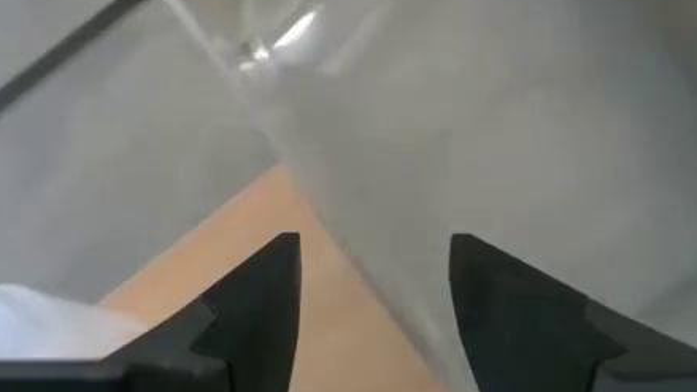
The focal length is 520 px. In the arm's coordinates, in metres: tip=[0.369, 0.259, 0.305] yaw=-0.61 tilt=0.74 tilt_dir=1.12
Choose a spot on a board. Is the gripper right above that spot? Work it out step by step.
Board: at (358, 335)
Where the gripper would land: (396, 315)
Error right in the image ≈ -0.019 m
Error up in the image ≈ -0.007 m
Image right, in the arm's axes = (cos(yaw), sin(yaw)) = (cos(-0.61), sin(-0.61)) = (0.820, -0.573)
Image up, in the arm's axes = (-sin(yaw), cos(yaw)) = (0.573, 0.820)
Move = error right * image right + error up * image up = -0.019 * (0.820, -0.573) + (-0.007) * (0.573, 0.820) = (-0.020, 0.005) m
New position = tip + move = (0.369, 0.259) + (-0.020, 0.005) = (0.349, 0.264) m
Length of the move = sqrt((-0.020)^2 + 0.005^2) = 0.021 m
Lined up (within 0.02 m)? 0.021 >= 0.02, so no
